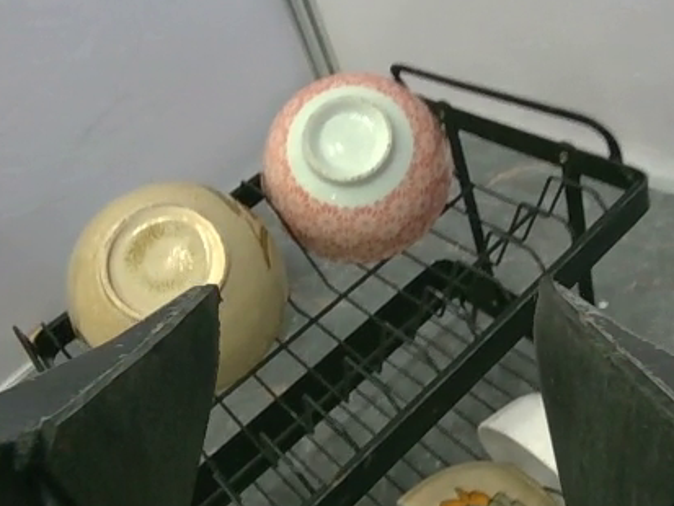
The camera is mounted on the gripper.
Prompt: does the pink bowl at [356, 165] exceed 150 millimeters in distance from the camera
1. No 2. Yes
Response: 2. Yes

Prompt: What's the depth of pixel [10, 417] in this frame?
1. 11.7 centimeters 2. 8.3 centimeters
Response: 2. 8.3 centimeters

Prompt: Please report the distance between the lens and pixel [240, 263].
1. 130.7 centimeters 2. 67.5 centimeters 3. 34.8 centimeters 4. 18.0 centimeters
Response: 3. 34.8 centimeters

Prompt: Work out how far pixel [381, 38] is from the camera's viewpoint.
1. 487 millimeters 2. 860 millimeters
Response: 2. 860 millimeters

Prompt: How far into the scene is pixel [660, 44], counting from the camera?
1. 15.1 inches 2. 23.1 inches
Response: 2. 23.1 inches

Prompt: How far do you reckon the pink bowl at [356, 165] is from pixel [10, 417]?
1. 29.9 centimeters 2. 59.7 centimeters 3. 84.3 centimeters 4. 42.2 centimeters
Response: 1. 29.9 centimeters

